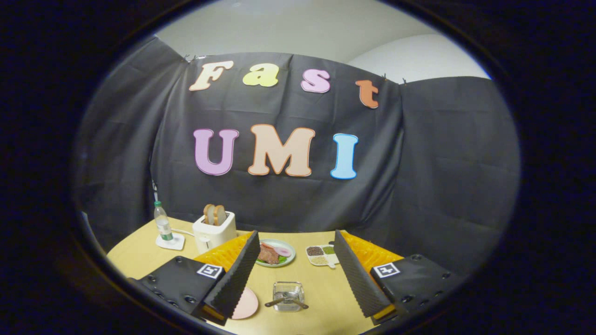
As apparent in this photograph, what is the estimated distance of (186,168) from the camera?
689mm

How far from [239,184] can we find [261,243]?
37.5cm

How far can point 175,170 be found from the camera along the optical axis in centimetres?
67.0

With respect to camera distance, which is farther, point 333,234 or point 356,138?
point 356,138

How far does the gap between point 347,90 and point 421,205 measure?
0.95 metres

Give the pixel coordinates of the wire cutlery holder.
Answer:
(288, 292)

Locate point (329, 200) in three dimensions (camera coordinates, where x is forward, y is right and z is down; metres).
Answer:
(0.851, 0.158, 0.173)

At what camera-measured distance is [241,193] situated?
0.77 metres

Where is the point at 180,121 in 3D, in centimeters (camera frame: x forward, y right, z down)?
(65.0, -73.7, -36.7)

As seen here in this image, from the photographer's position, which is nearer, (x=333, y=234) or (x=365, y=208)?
(x=333, y=234)

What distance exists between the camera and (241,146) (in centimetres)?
75.4

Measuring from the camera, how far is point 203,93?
0.67 metres

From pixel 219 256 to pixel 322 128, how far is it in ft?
2.79

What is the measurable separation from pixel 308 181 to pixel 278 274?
562 mm

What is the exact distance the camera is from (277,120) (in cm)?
78.1

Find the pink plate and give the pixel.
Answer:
(249, 304)

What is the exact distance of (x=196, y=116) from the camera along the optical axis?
0.68 m

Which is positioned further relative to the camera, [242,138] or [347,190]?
[347,190]

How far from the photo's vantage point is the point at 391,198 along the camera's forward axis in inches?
35.40

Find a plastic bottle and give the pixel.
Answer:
(163,224)
